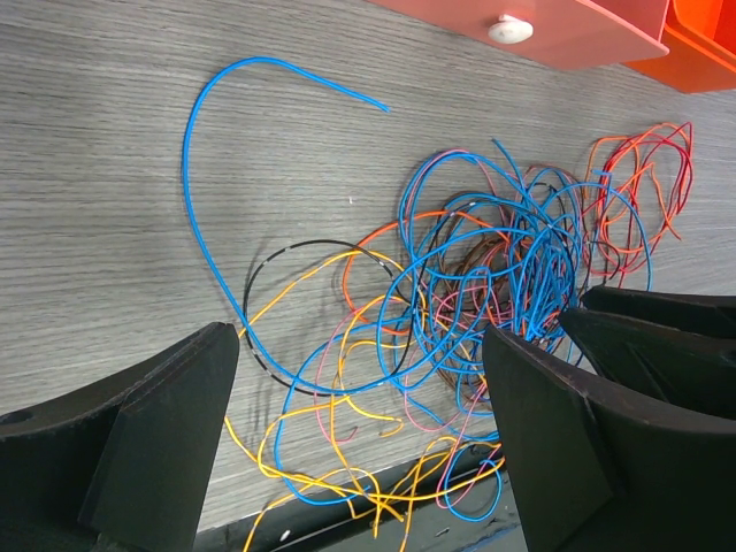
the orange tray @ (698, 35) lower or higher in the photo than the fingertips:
higher
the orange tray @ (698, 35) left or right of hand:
right
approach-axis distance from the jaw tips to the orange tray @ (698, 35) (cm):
20.1
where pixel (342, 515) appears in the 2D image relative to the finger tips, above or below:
below
